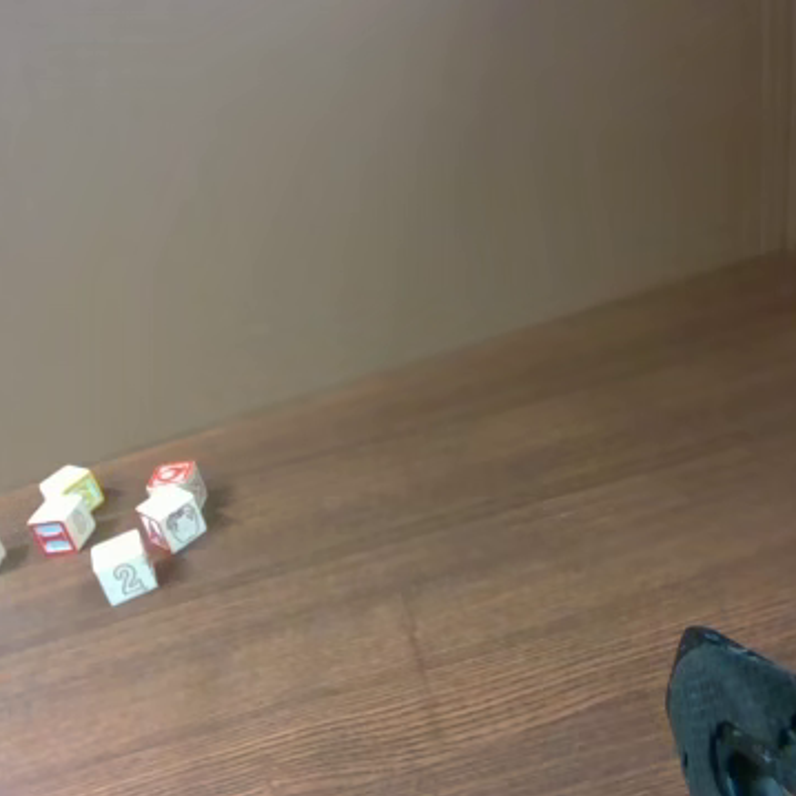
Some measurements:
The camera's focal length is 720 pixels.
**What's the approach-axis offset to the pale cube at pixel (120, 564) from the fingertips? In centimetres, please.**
27.8

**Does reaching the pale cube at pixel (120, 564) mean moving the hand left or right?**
left

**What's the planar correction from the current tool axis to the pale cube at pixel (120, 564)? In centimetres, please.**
12.4 to the left; 19.9 down

